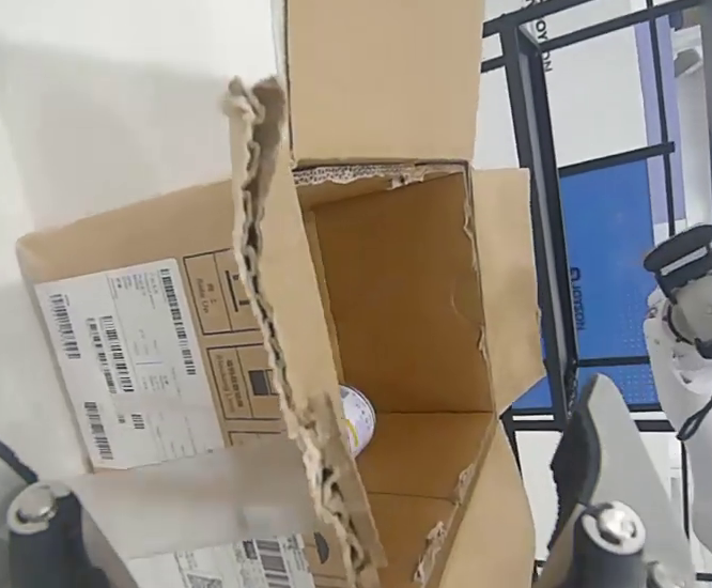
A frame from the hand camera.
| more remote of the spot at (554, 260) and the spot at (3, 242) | spot at (554, 260) |
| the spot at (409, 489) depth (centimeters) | 34 |
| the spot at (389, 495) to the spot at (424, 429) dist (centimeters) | 10 |
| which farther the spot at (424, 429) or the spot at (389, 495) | spot at (424, 429) |
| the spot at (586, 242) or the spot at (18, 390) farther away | spot at (586, 242) |
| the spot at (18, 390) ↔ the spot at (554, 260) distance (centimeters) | 108 |
